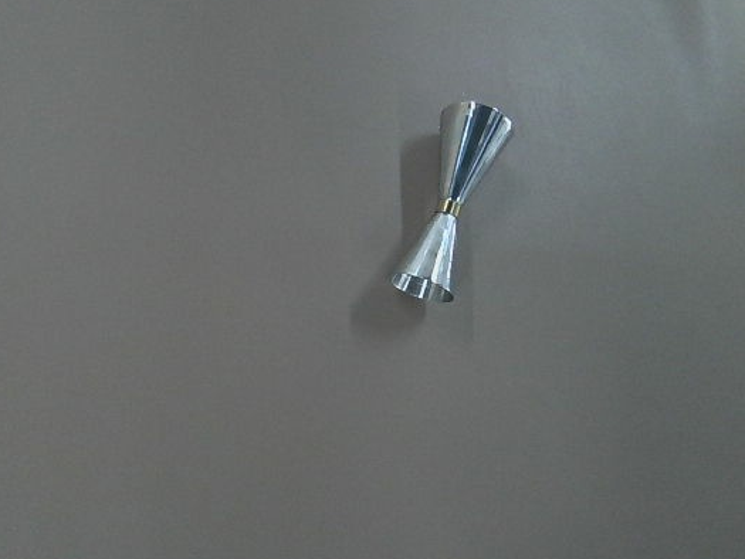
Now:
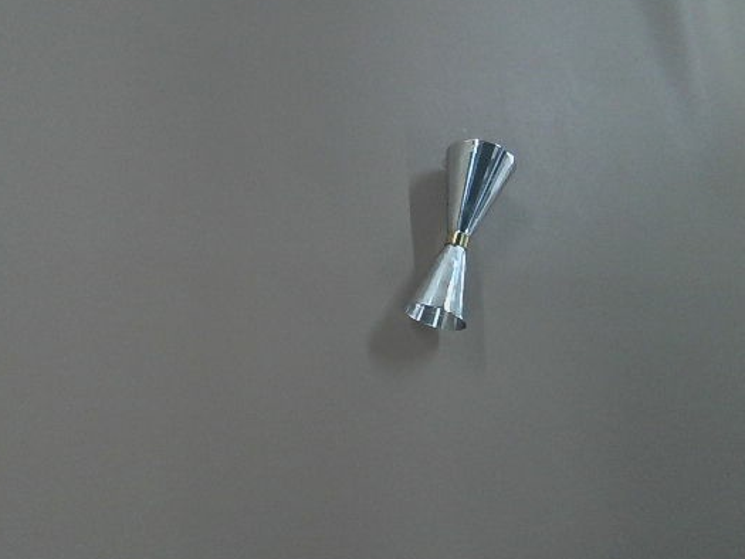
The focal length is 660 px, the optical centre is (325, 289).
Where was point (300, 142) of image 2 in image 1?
[286, 100]
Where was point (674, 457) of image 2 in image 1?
[667, 443]
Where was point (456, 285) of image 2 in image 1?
[444, 256]
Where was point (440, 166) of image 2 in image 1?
[434, 130]
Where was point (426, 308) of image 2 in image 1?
[412, 279]
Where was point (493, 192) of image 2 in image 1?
[488, 158]
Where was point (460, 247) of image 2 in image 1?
[451, 216]
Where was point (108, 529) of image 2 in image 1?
[70, 498]
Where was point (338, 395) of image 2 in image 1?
[316, 367]
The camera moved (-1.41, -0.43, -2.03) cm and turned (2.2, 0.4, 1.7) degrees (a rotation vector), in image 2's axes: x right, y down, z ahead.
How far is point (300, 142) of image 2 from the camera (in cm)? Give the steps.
In image 1: (286, 100)
Lens distortion: small
With the camera's turn undone = (286, 100) rotated by (-2.2, -0.4, -1.7) degrees = (277, 128)
Shift in x = 277 - 300 = -23 px
Pixels from centre = 277 - 325 = -48 px
Depth = (focal length * move right - pixels from centre * move ahead) / shift = (660 * (-1.41) - (-48) * (-2.03)) / (-23) = (-930.6 - 97.44) / (-23) = -1028.04 / (-23) = 44.7 cm
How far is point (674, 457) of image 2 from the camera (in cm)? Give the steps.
In image 1: (667, 443)
Lens distortion: small
With the camera's turn undone = (667, 443) rotated by (-2.2, -0.4, -1.7) degrees = (669, 459)
Shift in x = 669 - 674 = -5 px, too small to triangulate
Depth by eye: about 44.0 cm
